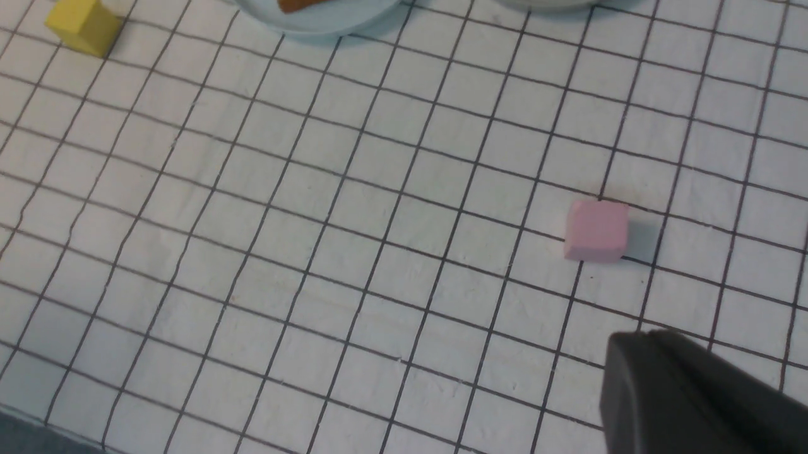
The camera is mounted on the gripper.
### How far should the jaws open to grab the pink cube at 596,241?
3.9 cm

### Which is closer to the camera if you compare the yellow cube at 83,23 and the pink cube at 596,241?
the pink cube

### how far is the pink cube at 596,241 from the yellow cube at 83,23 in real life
44.2 cm

